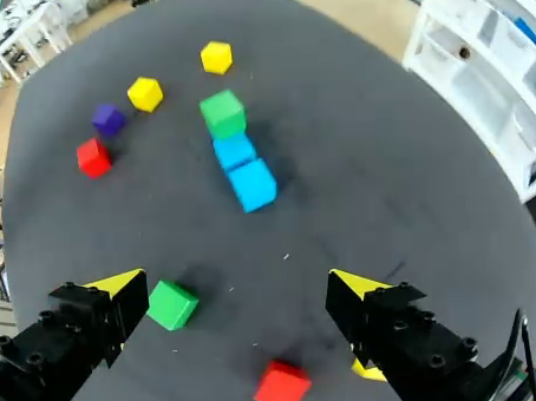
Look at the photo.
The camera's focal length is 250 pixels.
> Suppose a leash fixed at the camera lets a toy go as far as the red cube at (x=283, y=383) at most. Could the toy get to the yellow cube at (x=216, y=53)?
no
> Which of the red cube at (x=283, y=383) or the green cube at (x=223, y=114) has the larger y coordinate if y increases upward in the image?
the green cube
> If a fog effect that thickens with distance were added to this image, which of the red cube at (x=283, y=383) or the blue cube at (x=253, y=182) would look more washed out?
the blue cube
